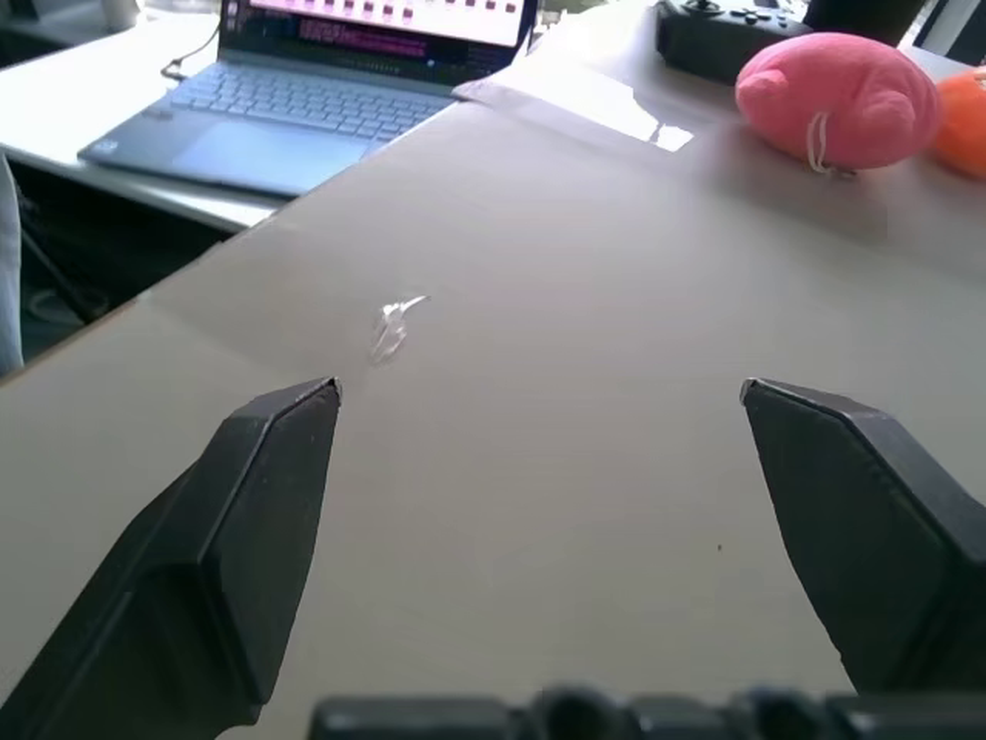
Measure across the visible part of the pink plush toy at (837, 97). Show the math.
Real span ≈ 6.5 cm
Endpoints: (837, 34), (837, 167)
Apparent span = 167 − 34 = 133 px
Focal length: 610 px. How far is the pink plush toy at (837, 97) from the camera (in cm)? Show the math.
Distance = focal length × real span / apparent span = 610 × 6.5 / 133 = 29.8 cm
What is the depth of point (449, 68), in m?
0.548
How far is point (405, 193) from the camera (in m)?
0.243
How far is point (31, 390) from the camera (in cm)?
15.7
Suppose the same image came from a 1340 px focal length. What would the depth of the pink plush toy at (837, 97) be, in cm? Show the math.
Distance = focal length × real span / apparent span = 1340 × 6.5 / 133 = 65.5 cm
